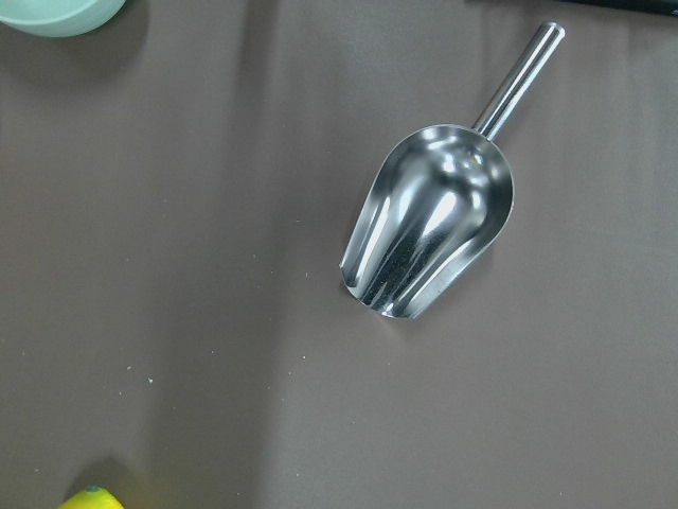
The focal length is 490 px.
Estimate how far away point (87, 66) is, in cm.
39.5
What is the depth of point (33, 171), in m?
0.39
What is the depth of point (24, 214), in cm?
38.4
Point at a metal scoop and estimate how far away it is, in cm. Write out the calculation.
Location: (439, 204)
Opposite edges: (408, 136), (513, 192)
Size in pixels = sqrt((513 - 408)^2 + (192 - 136)^2) = 119 px
Real size: about 8.3 cm
Distance from the camera = focal length * real size / size in pixels = 490 * 8.3 / 119 = 34.2 cm
